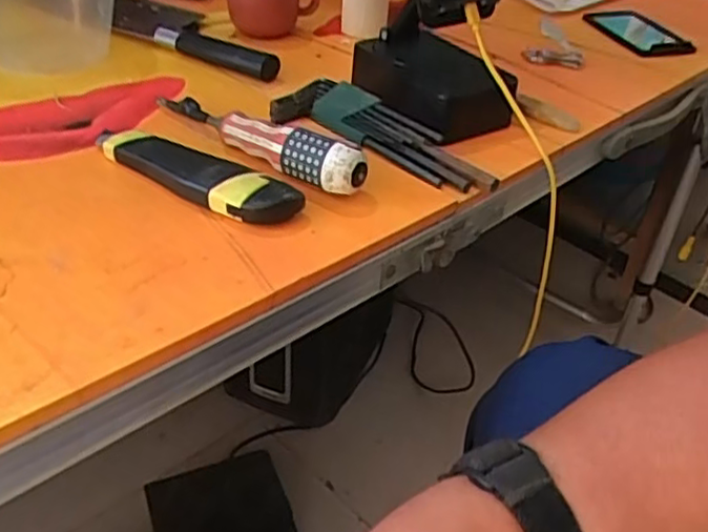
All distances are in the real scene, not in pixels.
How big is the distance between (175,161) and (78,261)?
0.093 metres

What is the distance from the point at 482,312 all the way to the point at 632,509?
88.0 centimetres

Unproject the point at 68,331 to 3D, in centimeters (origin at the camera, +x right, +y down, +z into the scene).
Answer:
(-13.4, 3.1, 33.5)

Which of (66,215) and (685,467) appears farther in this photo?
(66,215)

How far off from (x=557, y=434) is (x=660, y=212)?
0.789 metres

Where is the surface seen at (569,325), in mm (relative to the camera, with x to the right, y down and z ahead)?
(349, 96, 1155)

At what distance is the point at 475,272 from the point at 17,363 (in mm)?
881

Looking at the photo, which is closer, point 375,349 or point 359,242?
point 359,242

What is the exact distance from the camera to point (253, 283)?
0.374 metres

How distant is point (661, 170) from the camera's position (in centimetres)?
87.1

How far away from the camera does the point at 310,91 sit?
529 millimetres

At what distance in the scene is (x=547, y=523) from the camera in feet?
0.855

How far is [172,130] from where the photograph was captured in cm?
51.2

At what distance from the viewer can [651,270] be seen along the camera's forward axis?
103.6cm

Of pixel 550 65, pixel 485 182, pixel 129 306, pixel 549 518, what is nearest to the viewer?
pixel 549 518

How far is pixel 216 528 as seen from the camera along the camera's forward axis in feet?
2.499

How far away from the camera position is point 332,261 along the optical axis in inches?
15.52

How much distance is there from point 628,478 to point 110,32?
0.543 metres

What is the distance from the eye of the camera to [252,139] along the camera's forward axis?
0.462 m

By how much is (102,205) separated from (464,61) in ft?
0.928

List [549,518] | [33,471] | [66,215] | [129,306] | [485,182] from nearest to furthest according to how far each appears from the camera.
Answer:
[549,518] < [33,471] < [129,306] < [66,215] < [485,182]

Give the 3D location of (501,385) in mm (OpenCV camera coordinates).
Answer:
(88, 71, 426)
